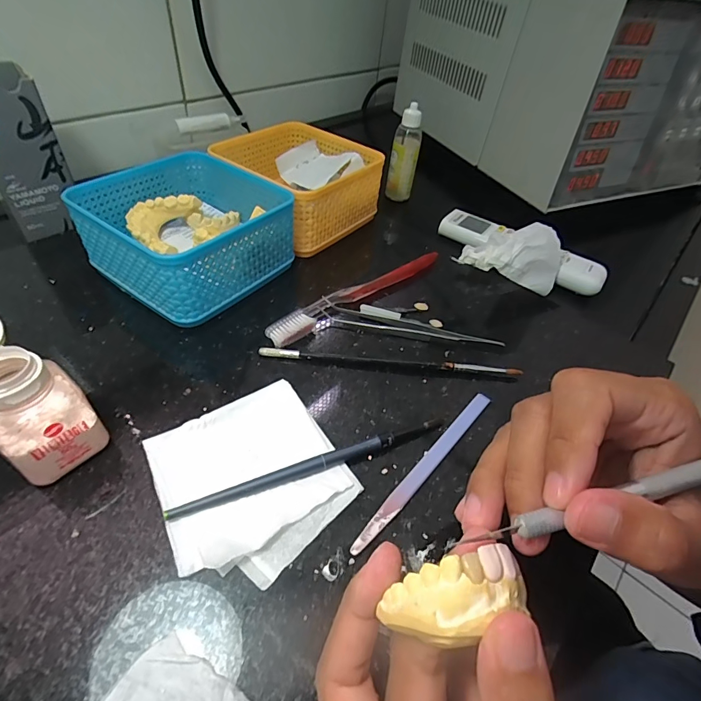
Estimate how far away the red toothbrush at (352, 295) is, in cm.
34.2
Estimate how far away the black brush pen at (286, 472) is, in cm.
23.0
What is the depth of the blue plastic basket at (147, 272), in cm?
33.5
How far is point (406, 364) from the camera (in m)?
0.289
